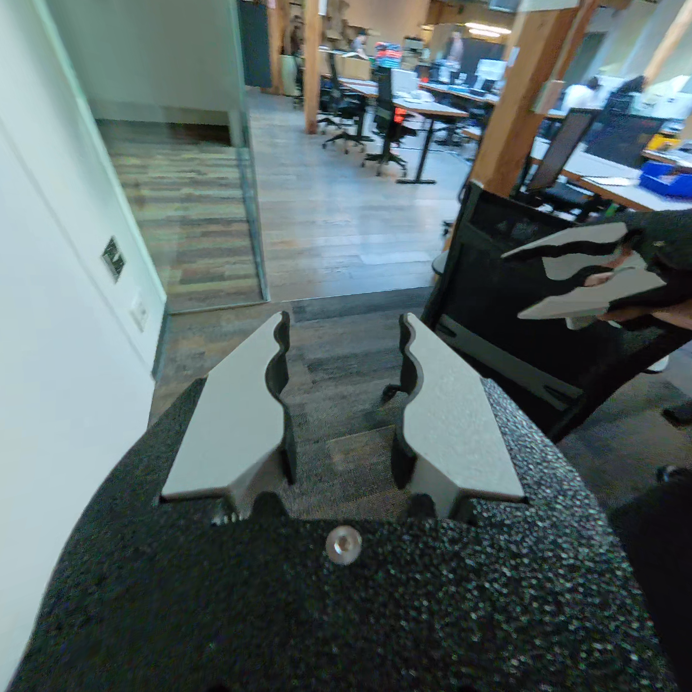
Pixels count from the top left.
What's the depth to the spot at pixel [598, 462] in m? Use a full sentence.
Seen from the camera, the spot at pixel [598, 462] lies at a depth of 1.28 m.
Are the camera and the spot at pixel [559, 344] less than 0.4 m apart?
no
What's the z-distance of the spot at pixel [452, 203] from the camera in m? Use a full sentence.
The camera is separated from the spot at pixel [452, 203] by 3.43 m.
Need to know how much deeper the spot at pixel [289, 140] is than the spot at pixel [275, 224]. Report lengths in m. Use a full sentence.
The depth of the spot at pixel [289, 140] minus the depth of the spot at pixel [275, 224] comes out to 2.22 m.
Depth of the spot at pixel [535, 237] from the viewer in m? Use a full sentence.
The estimated depth of the spot at pixel [535, 237] from the camera is 0.54 m.
